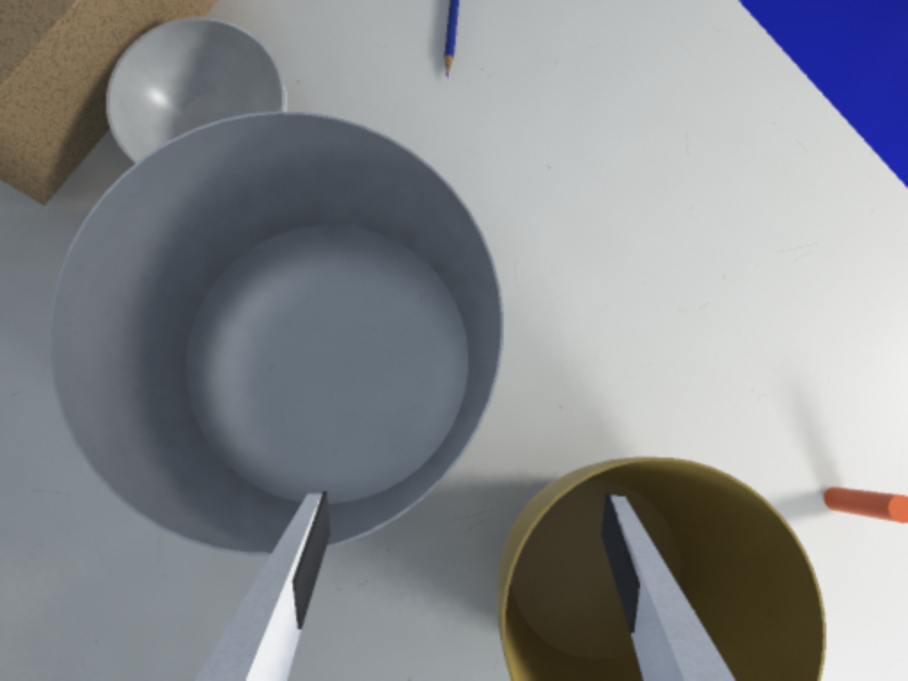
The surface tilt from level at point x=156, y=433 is 87°.
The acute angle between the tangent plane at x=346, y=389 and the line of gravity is 90°.
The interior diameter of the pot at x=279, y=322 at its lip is 0.227m.
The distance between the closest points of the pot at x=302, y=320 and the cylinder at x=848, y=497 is 0.275m.
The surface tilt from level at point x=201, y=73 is 46°.
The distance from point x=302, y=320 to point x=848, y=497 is 0.417m.
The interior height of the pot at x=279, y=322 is 0.162m.
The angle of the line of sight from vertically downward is 9°.
